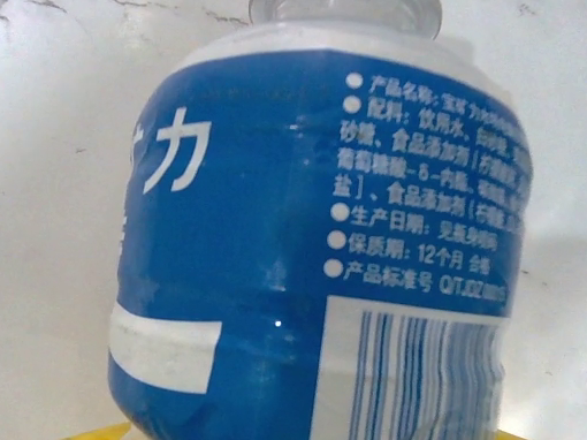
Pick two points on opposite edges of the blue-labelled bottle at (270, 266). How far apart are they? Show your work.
Physical span ≈ 5.9 cm
Edges: (121, 260), (515, 277)
Apparent span = √((515 - 121)² + (277 - 260)²) = 394 px
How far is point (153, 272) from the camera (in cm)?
6.1
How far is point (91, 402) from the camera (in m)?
0.111
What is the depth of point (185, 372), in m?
0.057
